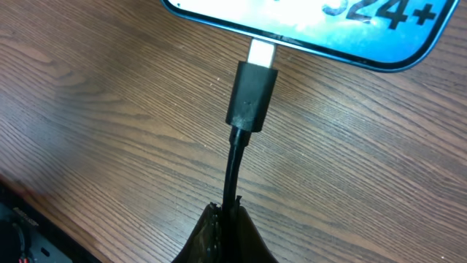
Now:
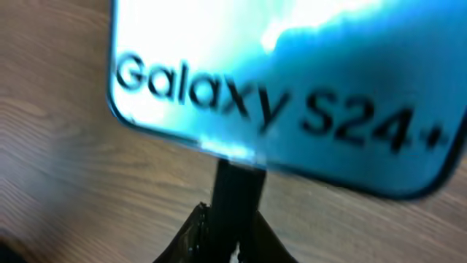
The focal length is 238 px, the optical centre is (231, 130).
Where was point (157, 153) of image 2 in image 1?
[159, 106]
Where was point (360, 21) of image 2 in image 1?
out of view
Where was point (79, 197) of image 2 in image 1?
[80, 144]
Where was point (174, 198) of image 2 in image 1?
[172, 150]
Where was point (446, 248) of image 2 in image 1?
[418, 210]
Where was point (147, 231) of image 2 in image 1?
[144, 179]
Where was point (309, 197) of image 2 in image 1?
[301, 157]
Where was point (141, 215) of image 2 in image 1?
[140, 164]
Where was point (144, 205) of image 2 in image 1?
[143, 155]
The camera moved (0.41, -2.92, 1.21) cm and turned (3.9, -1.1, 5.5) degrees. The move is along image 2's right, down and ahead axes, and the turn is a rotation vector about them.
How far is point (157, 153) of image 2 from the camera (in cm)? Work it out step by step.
Match in image 1: (159, 106)
Lens distortion: small
Corrected for the turn = (159, 106) rotated by (-3.9, 1.1, -5.5) degrees = (163, 129)
Shift in y = 129 - 153 = -24 px
Pixels from centre = 129 - 130 = -1 px
Depth = (focal length × move down - pixels from centre × move ahead) / shift = (238 × (-2.92) - (-1) × 1.21) / (-24) = (-694.96 - (-1.21)) / (-24) = -693.75 / (-24) = 28.9 cm
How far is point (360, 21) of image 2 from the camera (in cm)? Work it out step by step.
Match in image 1: out of view, so can't triangulate
Depth by eye ≈ 4.3 cm
